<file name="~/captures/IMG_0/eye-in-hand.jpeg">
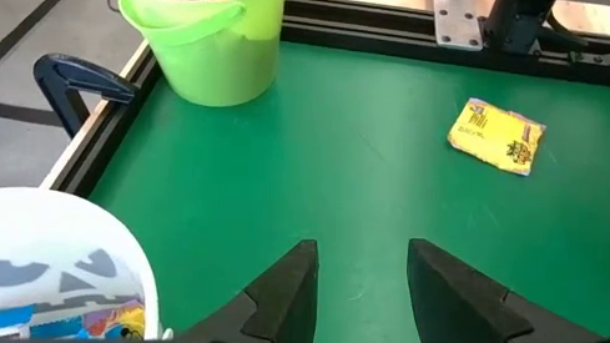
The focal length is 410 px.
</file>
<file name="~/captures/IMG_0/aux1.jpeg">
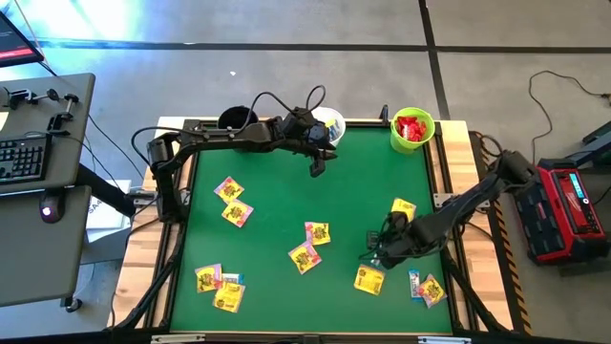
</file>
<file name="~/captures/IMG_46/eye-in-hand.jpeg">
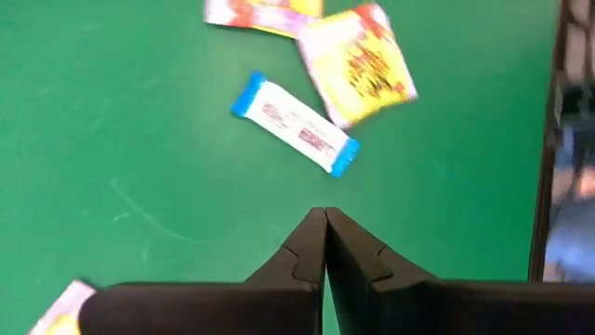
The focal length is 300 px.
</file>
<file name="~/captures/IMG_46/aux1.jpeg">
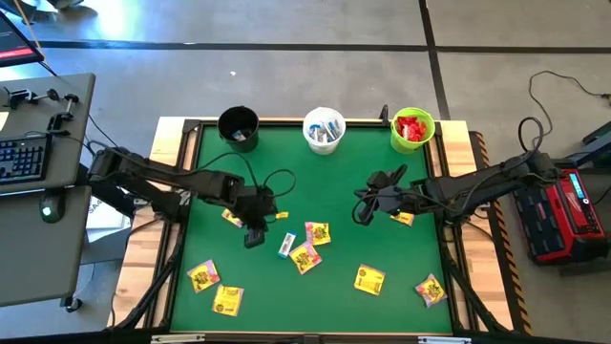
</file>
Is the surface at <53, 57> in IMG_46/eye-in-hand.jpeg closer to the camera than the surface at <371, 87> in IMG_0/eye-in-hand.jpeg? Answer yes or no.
yes

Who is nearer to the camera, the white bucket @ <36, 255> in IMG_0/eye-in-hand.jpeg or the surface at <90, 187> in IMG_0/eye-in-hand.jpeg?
white bucket @ <36, 255> in IMG_0/eye-in-hand.jpeg

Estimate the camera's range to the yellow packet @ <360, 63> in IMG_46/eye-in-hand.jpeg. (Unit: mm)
232

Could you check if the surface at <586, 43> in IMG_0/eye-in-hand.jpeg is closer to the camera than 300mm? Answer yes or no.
no

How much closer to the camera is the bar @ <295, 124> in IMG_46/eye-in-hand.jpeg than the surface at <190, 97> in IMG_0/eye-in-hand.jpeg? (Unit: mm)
175

